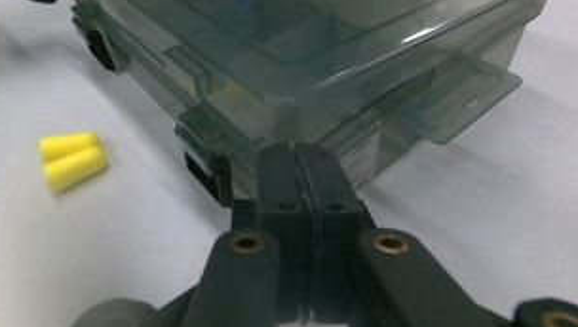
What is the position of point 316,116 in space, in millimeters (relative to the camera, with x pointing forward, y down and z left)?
(95, -11, -6)

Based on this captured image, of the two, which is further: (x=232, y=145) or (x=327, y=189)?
(x=232, y=145)

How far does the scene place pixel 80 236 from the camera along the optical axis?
0.488ft

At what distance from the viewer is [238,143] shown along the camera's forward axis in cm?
11.6

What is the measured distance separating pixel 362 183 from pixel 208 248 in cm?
5.9

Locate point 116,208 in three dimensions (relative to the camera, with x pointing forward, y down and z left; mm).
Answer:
(156, 17, 67)

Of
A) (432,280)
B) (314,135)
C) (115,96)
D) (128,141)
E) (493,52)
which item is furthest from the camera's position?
(115,96)

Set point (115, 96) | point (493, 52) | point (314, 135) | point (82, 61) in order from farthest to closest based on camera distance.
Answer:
point (82, 61) → point (115, 96) → point (493, 52) → point (314, 135)

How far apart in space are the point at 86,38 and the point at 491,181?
19.6cm

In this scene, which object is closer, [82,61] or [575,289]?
[575,289]

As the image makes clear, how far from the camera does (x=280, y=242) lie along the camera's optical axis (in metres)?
0.076

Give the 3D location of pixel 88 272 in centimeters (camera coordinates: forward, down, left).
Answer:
(13.9, 3.8, 7.0)

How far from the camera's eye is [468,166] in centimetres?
15.7

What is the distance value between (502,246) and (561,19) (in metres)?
0.142

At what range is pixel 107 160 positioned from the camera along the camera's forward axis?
17.4cm

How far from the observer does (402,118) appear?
0.424 ft

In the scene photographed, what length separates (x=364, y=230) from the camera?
76 mm

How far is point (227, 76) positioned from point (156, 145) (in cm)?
9.4

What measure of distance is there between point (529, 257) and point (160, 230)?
0.121m

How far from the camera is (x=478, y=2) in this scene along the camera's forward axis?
0.468 feet

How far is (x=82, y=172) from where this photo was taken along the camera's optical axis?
162 mm

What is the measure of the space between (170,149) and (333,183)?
111 millimetres
